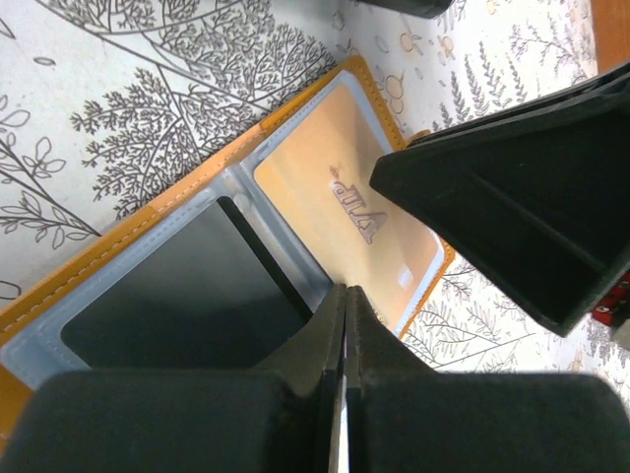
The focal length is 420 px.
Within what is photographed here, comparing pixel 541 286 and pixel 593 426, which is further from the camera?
pixel 541 286

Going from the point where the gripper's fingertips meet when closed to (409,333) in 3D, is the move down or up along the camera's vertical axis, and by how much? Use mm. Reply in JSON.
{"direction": "down", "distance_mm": 23}

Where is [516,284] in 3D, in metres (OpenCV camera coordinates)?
(0.061, 0.014, 0.122)

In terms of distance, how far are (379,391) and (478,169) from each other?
4.23 inches

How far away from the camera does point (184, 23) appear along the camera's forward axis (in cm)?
12.6

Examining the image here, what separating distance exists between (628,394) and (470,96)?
1.243 ft

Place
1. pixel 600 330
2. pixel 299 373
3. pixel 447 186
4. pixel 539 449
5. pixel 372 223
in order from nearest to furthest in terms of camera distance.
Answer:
pixel 539 449
pixel 299 373
pixel 447 186
pixel 372 223
pixel 600 330

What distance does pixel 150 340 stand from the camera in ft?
0.36

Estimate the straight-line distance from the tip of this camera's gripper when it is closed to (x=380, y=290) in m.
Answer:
0.02

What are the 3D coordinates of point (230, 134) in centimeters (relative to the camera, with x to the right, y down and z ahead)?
(-2.6, -3.2, 13.4)

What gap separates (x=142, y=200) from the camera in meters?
0.12

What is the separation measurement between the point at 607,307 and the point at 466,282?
0.327 ft

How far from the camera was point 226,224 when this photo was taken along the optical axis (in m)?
0.12

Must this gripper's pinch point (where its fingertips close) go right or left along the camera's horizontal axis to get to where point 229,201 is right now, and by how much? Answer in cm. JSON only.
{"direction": "left", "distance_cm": 3.6}

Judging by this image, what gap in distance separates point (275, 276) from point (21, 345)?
6.4 cm

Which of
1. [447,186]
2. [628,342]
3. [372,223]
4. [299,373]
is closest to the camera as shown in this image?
[299,373]

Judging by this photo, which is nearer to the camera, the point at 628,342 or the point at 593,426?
the point at 593,426

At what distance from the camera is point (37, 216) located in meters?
0.10

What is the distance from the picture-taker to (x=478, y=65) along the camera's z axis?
0.23m

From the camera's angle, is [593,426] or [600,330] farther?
[600,330]

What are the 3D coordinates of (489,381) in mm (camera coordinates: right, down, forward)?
(14, 11, 32)

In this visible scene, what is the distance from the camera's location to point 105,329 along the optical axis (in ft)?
0.34

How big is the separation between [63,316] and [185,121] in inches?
2.38

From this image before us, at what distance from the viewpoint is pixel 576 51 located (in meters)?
0.32

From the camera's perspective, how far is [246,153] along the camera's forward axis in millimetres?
134

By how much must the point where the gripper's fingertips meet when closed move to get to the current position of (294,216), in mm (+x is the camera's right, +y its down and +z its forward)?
(-18, -27, -11)

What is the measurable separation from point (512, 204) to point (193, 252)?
0.09 metres
